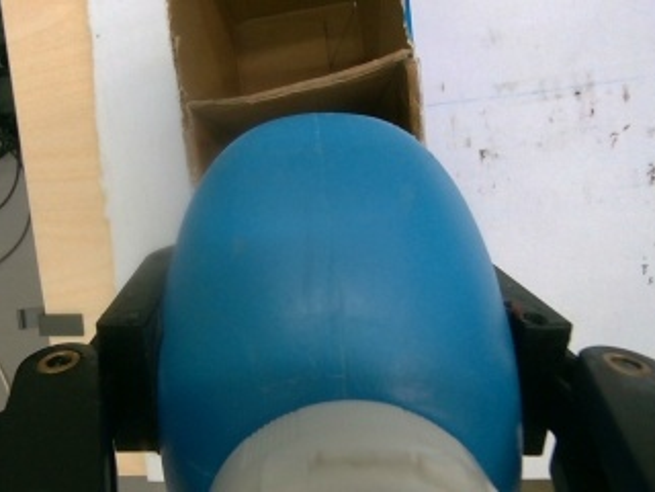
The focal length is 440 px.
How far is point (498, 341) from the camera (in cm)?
7.3
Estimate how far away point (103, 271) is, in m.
0.398
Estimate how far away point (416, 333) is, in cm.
6.7
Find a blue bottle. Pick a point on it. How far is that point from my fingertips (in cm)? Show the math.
Where the fingertips would meet: pixel (309, 272), depth ~ 11.2 cm
Blue bottle: pixel (330, 298), depth ~ 6.9 cm
Ahead = object depth - fingertip depth = 6.9 - 11.2 = -4.3 cm
Right of the fingertips ~ -0.1 cm
Down from the fingertips ~ 0.1 cm
Total distance = sqrt(ahead**2 + right**2 + down**2) = sqrt((-4.3)**2 + (-0.1)**2 + 0.1**2) = 4.3 cm
